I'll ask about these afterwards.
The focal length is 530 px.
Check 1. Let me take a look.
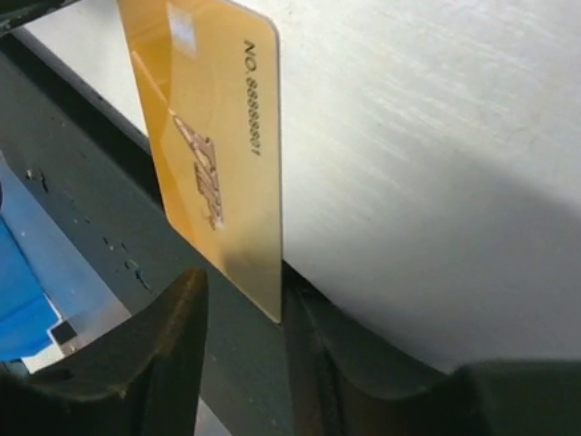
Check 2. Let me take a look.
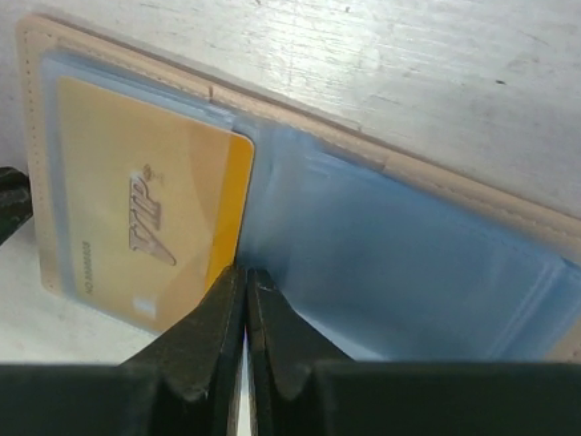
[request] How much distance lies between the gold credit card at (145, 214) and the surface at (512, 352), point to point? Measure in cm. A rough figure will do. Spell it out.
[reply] Ten centimetres.
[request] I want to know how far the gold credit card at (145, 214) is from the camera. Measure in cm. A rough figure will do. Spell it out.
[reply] Fifteen centimetres.
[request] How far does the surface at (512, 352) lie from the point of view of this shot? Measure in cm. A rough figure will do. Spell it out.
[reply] Thirteen centimetres.
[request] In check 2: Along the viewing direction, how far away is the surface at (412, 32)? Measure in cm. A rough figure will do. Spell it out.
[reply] Ten centimetres.
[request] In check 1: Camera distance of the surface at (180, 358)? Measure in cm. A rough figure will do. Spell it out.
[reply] Eight centimetres.
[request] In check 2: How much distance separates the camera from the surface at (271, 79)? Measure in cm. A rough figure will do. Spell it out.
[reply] Twelve centimetres.
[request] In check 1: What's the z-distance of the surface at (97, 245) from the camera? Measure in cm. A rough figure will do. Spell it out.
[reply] Twenty-seven centimetres.
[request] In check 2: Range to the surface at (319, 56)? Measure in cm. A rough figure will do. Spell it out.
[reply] Eleven centimetres.
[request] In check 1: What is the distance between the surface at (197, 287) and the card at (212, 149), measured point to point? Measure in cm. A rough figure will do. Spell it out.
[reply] Three centimetres.
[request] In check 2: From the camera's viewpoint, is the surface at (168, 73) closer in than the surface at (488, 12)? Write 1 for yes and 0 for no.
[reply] 0
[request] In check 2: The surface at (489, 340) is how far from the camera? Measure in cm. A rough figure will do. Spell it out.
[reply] Thirteen centimetres.
